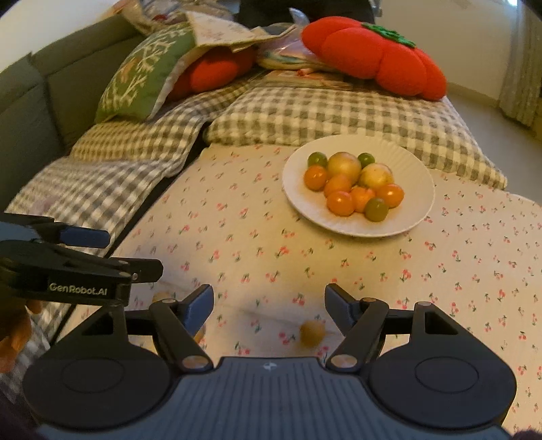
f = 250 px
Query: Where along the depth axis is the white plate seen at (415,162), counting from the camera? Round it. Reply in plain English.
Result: The distance between the lens and the white plate seen at (415,162) is 32 centimetres.
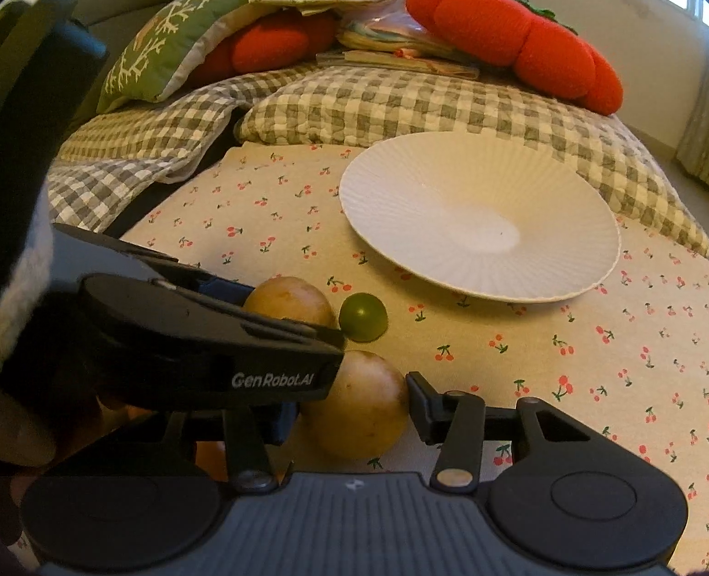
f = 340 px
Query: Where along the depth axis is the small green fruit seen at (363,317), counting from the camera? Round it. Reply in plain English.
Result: The distance between the lens and the small green fruit seen at (363,317) is 19 centimetres.
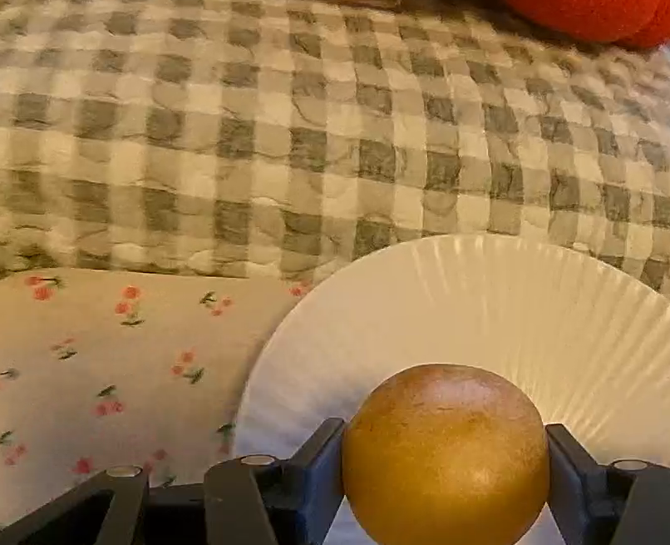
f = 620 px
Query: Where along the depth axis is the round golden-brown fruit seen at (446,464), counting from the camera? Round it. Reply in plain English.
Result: The distance between the lens and the round golden-brown fruit seen at (446,464) is 12 centimetres.
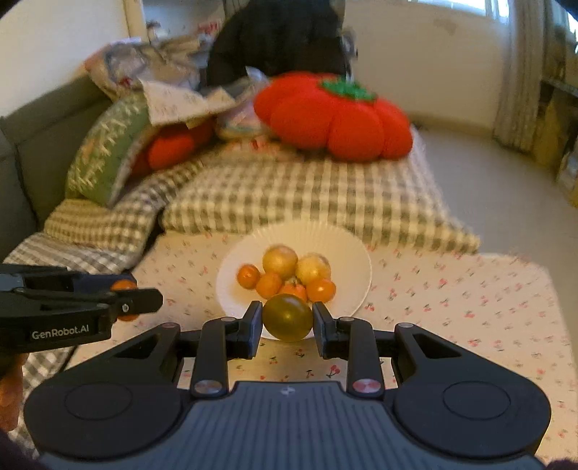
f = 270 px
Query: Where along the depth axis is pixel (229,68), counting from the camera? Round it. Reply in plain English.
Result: The distance between the lens and pixel (229,68) is 96 centimetres.
